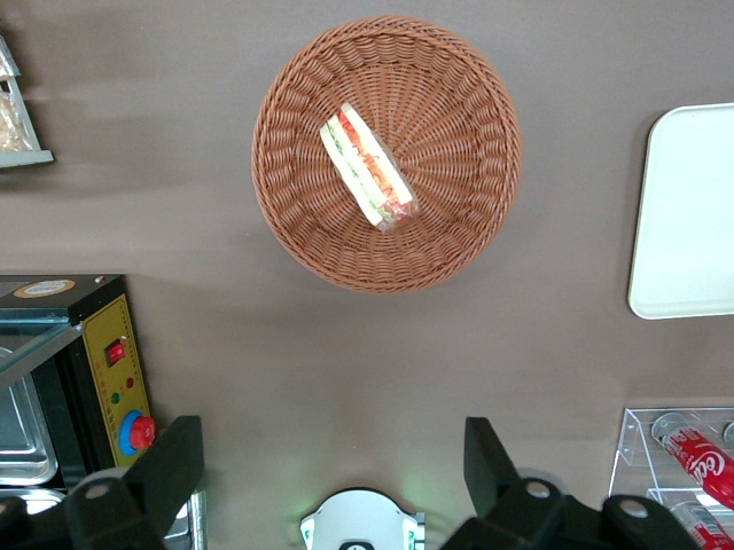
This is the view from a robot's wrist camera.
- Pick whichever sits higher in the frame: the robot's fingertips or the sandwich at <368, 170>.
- In the frame, the sandwich at <368, 170> appears higher than the robot's fingertips.
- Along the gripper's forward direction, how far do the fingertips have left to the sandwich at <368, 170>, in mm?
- The remaining forward travel before the fingers are even with the sandwich at <368, 170> is 304 mm.
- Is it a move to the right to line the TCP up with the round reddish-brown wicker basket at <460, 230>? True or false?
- true
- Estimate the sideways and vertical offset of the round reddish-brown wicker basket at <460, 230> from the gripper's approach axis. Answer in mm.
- The sideways and vertical offset from the gripper's axis to the round reddish-brown wicker basket at <460, 230> is 123 mm right and 50 mm up.
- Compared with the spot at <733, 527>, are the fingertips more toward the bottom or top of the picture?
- The fingertips are closer to the top edge than the spot at <733, 527>.
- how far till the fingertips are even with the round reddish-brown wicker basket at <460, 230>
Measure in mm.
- The approach depth from the fingertips to the round reddish-brown wicker basket at <460, 230> is about 386 mm.
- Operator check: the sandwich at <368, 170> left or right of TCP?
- To line up with the sandwich at <368, 170>, the gripper must shift right.
